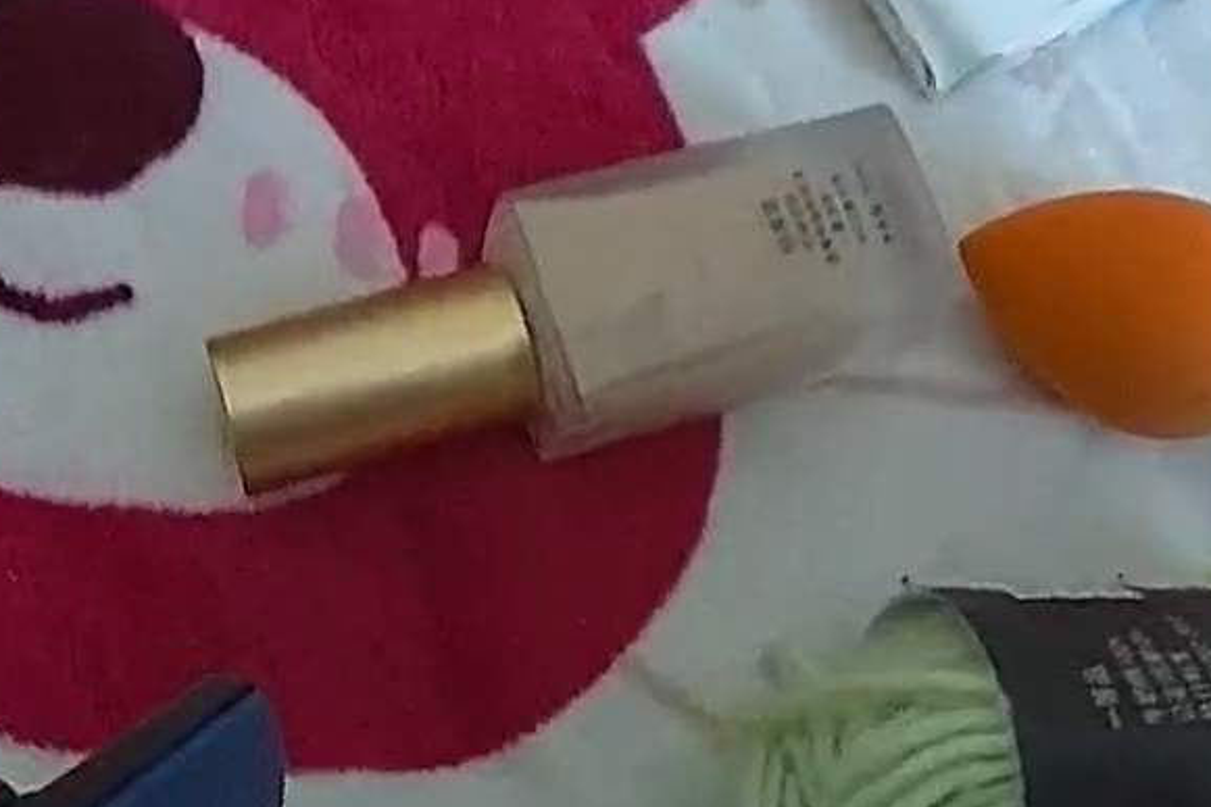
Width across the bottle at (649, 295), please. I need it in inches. 1.5 in
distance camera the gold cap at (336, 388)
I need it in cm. 21.0 cm
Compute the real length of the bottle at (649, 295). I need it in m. 0.109 m
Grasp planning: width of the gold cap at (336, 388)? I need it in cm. 2.2 cm
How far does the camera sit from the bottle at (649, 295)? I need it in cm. 22.0 cm
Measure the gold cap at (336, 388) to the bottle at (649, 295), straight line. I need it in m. 0.046 m
